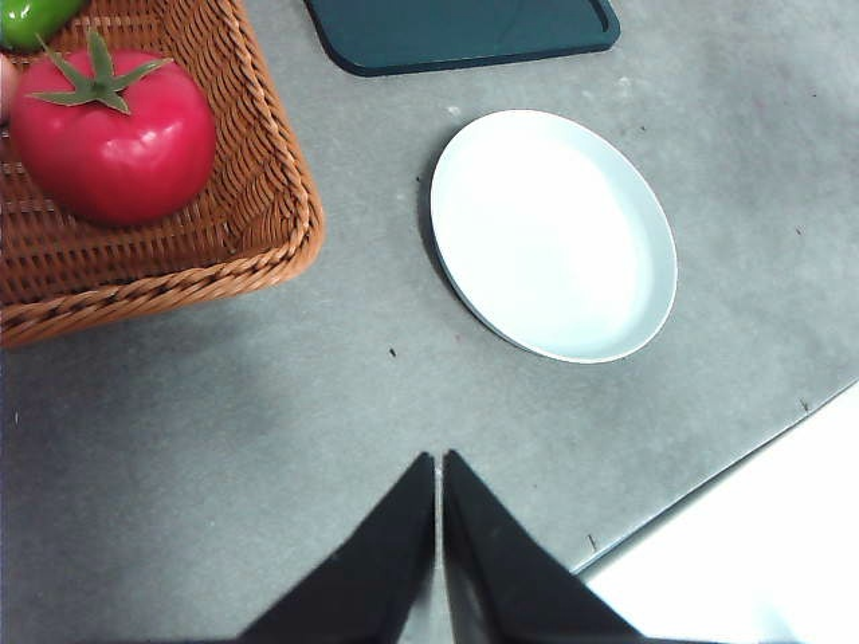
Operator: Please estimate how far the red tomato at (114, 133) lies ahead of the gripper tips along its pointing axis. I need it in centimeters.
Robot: The red tomato at (114, 133) is 16.0 cm ahead.
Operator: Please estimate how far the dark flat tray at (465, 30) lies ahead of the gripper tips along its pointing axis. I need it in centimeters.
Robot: The dark flat tray at (465, 30) is 40.3 cm ahead.
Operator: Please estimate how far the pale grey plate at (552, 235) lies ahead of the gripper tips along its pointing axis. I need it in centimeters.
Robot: The pale grey plate at (552, 235) is 31.4 cm ahead.
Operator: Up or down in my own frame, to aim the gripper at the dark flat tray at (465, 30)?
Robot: In gripper coordinates, pointing straight at the dark flat tray at (465, 30) requires the gripper to move up.
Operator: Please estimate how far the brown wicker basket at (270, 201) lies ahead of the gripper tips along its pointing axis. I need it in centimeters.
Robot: The brown wicker basket at (270, 201) is 20.3 cm ahead.
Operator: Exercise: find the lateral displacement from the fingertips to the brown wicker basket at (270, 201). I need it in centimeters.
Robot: Roughly 8.6 cm to the left for the brown wicker basket at (270, 201).
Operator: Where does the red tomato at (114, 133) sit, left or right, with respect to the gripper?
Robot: Left, as far as I can tell.
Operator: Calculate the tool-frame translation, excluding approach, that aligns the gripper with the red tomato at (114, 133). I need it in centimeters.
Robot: The in-plane displacement from the gripper axis to the red tomato at (114, 133) amounts to 13.5 cm to the left and 5.6 cm up.
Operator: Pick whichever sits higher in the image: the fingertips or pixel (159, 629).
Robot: The fingertips are higher in the image.
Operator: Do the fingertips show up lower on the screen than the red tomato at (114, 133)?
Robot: Yes.
